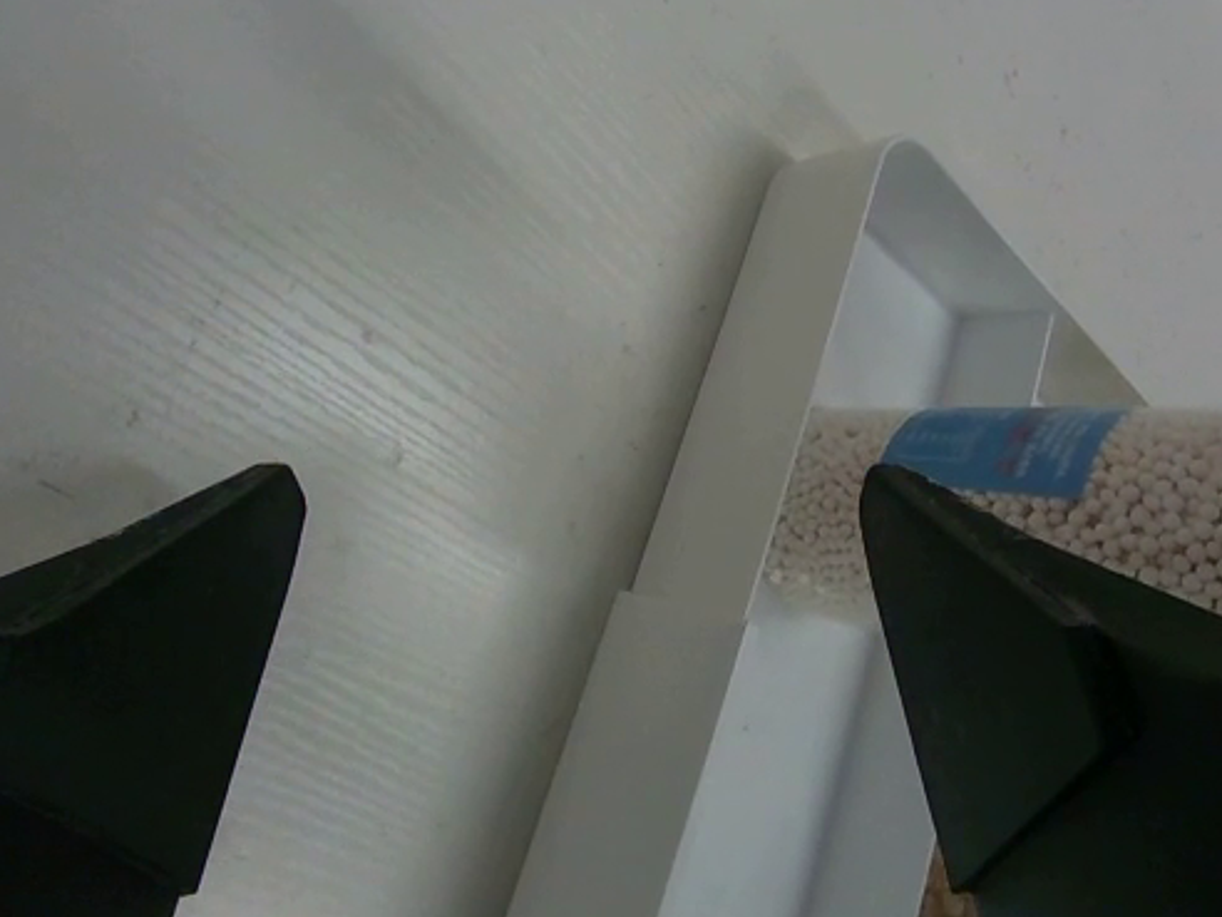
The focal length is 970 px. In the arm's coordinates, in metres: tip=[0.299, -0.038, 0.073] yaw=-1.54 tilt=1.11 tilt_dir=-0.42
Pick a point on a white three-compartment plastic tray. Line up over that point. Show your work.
White three-compartment plastic tray: at (733, 813)
Where the gripper would land: (390, 477)
Error right in the image: about 0.100 m
Error up in the image: about -0.091 m
Image right, in the arm's axes = (cos(yaw), sin(yaw)) = (cos(-1.54), sin(-1.54)) = (0.031, -1.000)
Image up, in the arm's axes = (-sin(yaw), cos(yaw)) = (1.000, 0.031)
Move = error right * image right + error up * image up = 0.100 * (0.031, -1.000) + (-0.091) * (1.000, 0.031) = (-0.088, -0.103) m
Target = tip + move = (0.299, -0.038) + (-0.088, -0.103) = (0.211, -0.141) m
Length of the move = sqrt((-0.088)^2 + (-0.103)^2) = 0.135 m
Lined up to begin with (within 0.02 m)? 0.135 >= 0.02, so no
